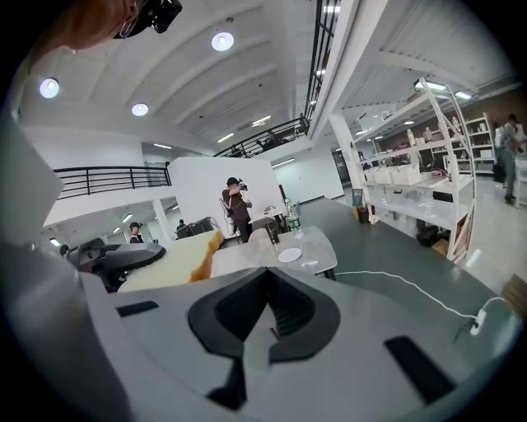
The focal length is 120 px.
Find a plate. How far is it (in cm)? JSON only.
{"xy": [289, 255], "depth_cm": 72.7}
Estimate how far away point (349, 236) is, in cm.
188.7
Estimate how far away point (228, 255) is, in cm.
105.4
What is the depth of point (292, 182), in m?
5.383
